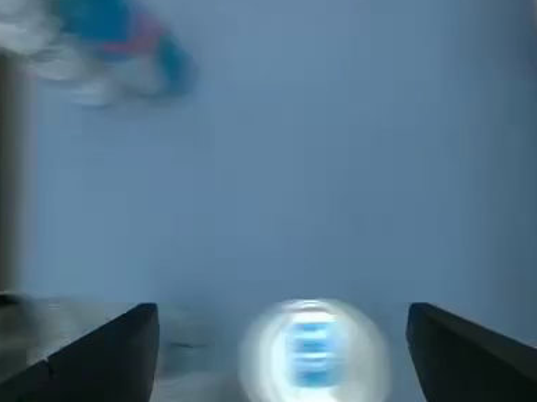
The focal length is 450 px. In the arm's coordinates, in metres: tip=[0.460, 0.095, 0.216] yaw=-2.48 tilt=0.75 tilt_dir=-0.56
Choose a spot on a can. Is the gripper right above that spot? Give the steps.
Can: at (314, 368)
Where the gripper would land: (323, 351)
Error right in the image ≈ -0.005 m
Error up in the image ≈ -0.006 m
Image right, in the arm's axes = (cos(yaw), sin(yaw)) = (cos(-2.48), sin(-2.48)) = (-0.789, -0.614)
Image up, in the arm's axes = (-sin(yaw), cos(yaw)) = (0.614, -0.789)
Move = error right * image right + error up * image up = -0.005 * (-0.789, -0.614) + (-0.006) * (0.614, -0.789) = (0.000, 0.008) m
Goal = tip + move = (0.460, 0.095) + (0.000, 0.008) = (0.460, 0.103) m
Distance to move = sqrt(0.000^2 + 0.008^2) = 0.008 m
Lined up (within 0.02 m)? 0.008 < 0.02, so yes
